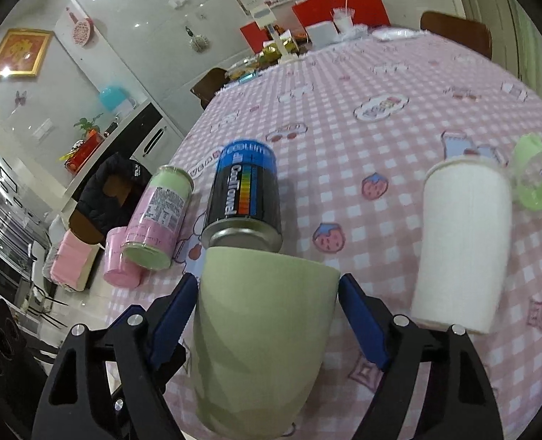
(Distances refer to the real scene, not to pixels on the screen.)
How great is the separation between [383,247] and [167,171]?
0.277 m

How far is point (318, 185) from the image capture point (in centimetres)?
22.0

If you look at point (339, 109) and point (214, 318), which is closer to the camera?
point (214, 318)

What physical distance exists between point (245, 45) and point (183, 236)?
1.191 metres

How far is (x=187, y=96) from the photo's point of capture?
3.972 feet

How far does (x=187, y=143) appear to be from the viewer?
1.580 feet

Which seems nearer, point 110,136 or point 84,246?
point 110,136

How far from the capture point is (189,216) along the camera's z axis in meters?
0.294

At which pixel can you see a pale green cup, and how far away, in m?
(261,339), 0.082 m

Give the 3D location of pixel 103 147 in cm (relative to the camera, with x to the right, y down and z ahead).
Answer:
(-88.6, -38.4, 87.1)

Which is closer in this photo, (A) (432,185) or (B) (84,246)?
(A) (432,185)

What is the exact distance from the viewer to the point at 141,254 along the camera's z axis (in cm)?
22.6

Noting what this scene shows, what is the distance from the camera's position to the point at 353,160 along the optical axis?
21.9cm

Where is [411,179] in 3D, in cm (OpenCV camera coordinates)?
(13.0, -3.7, 17.2)

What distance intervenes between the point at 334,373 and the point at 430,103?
332mm

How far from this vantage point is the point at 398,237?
15.1 cm

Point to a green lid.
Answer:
(534, 175)

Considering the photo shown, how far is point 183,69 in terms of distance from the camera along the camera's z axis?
3.430 ft

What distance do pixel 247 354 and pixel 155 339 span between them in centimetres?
3.8

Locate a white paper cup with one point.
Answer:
(465, 243)
